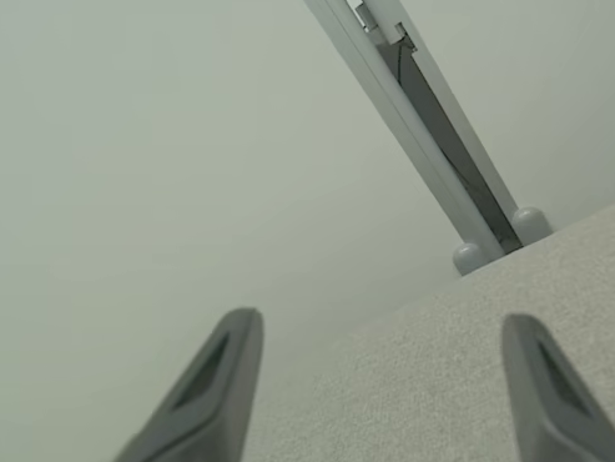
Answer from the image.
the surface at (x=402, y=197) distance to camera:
74 centimeters
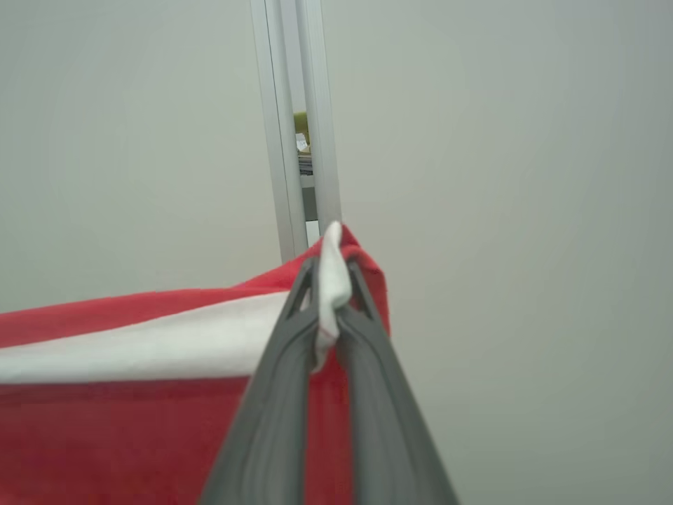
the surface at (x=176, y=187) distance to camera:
46 centimeters
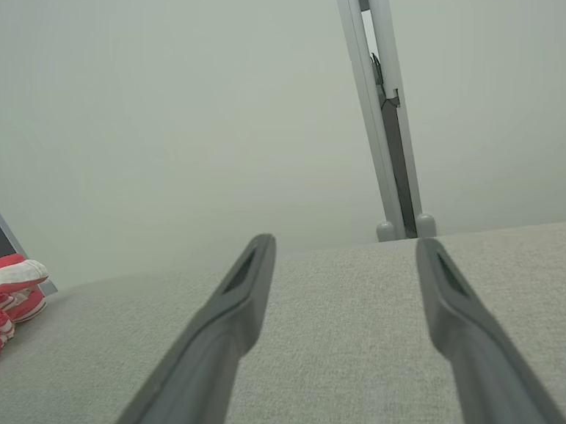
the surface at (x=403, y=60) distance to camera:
62 centimeters
